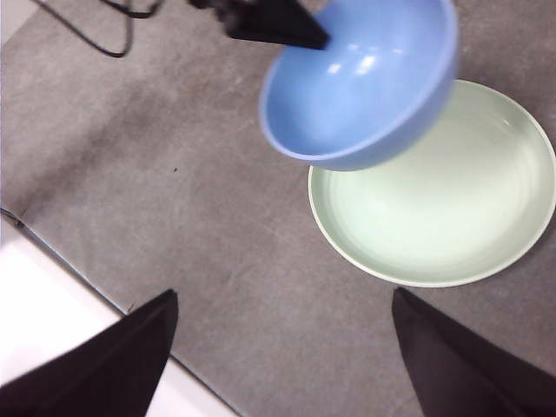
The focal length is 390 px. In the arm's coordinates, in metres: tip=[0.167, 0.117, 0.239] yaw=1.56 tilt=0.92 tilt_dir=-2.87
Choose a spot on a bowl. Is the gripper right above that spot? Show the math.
Bowl: pixel (365, 78)
Where the gripper would land: (376, 374)
Error right in the picture ≈ 0.025 m, ignoring height (the point only appears left of the landing spot because of the viewpoint)
Error up in the picture ≈ 0.189 m
Picture right, in the arm's axes = (cos(yaw), sin(yaw)) = (cos(1.56), sin(1.56)) = (0.011, 1.000)
Picture up, in the arm's axes = (-sin(yaw), cos(yaw)) = (-1.000, 0.011)
Move = error right × picture right + error up × picture up = 0.025 × (0.011, 1.000) + 0.189 × (-1.000, 0.011) = (-0.189, 0.027) m
Target = tip + move = (0.167, 0.117) + (-0.189, 0.027) = (-0.022, 0.144) m
Distance to move = √((-0.189)² + 0.027²) = 0.191 m
Lined up (within 0.02 m)? 0.191 ≥ 0.02, so no
